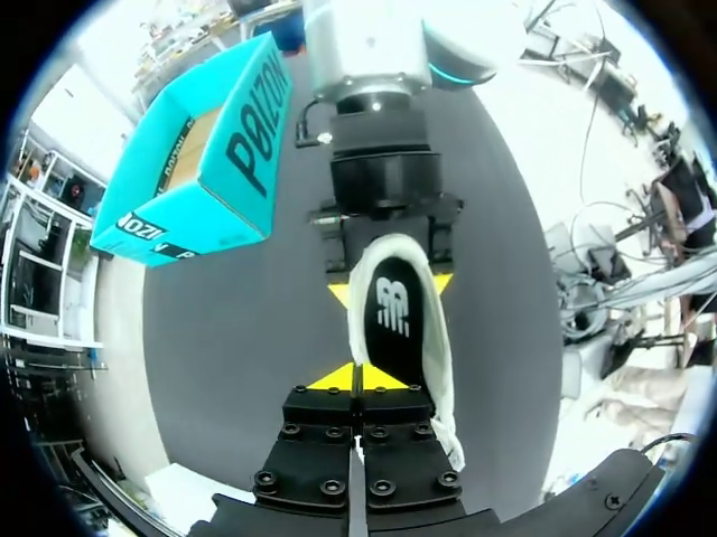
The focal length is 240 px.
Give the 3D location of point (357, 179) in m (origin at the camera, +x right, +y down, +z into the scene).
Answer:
(-0.001, -0.052, 0.123)

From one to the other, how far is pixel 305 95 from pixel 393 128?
0.40m

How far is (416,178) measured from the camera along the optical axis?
0.12 metres

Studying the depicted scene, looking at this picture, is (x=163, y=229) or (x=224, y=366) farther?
(x=224, y=366)

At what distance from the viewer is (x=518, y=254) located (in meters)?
0.27

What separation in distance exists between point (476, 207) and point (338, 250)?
210mm

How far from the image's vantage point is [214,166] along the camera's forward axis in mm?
178

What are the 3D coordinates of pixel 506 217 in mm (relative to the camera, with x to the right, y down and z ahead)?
(211, -81, 285)

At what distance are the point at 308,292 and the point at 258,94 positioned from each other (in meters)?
0.30

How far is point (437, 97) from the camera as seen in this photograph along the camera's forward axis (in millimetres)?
349

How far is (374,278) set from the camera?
233mm

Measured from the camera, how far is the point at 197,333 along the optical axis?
0.29 metres

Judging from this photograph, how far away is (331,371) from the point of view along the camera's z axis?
263 millimetres

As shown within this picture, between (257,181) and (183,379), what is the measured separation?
32.8 centimetres

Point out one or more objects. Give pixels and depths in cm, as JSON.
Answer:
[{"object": "insole", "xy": [392, 318], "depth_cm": 23.1}]

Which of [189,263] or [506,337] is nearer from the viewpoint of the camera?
[506,337]

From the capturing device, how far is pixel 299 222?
0.31 metres

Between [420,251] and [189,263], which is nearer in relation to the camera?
[420,251]
